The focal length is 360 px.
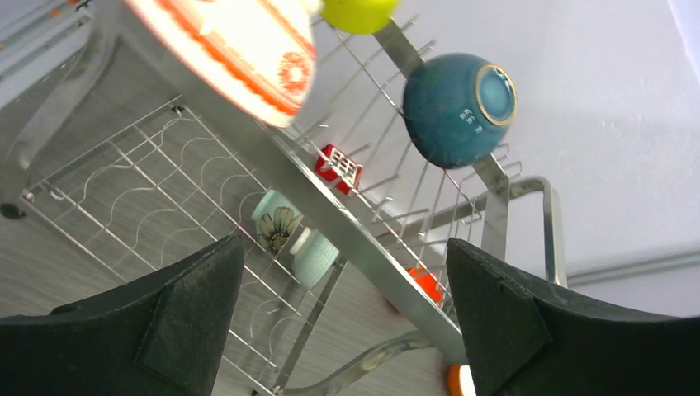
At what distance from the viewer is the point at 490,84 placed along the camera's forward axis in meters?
0.333

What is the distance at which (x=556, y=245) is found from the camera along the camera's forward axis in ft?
1.081

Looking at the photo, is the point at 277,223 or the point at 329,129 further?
the point at 329,129

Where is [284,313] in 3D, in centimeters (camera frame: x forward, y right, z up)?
(57.6, -10.6, -18.4)

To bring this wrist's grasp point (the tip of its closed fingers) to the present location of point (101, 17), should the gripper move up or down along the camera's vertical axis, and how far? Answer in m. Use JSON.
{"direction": "up", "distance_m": 0.142}

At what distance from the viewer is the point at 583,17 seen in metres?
0.486

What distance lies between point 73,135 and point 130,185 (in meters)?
0.091

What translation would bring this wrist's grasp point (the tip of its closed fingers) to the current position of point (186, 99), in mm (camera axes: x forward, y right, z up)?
(51, -90, 75)

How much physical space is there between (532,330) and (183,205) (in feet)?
1.757

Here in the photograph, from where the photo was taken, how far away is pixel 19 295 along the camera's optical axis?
37.5 cm

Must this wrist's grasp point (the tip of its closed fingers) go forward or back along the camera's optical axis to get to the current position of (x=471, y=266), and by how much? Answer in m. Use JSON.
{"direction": "back", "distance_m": 0.034}

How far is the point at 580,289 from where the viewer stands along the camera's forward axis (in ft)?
2.960

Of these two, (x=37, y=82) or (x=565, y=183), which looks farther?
(x=565, y=183)

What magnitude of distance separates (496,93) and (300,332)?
45.9 centimetres

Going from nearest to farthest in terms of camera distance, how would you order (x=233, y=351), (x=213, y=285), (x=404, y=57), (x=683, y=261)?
1. (x=213, y=285)
2. (x=404, y=57)
3. (x=233, y=351)
4. (x=683, y=261)

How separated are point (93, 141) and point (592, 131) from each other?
2.538 ft

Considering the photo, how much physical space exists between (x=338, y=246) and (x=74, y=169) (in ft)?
1.341

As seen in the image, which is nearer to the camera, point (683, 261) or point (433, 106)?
point (433, 106)

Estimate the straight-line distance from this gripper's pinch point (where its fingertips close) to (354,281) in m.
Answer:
0.571

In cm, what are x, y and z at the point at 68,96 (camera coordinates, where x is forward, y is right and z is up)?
(28.2, -22.5, 8.3)

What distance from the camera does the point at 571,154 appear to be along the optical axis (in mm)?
649

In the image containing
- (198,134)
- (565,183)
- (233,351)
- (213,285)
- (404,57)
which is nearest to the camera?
(213,285)

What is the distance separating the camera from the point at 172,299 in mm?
87

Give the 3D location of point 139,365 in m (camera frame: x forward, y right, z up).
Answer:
(0.074, -0.044, -0.035)

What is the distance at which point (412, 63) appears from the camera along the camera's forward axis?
0.380 meters

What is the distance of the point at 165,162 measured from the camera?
21.02 inches

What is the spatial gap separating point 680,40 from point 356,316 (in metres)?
0.648
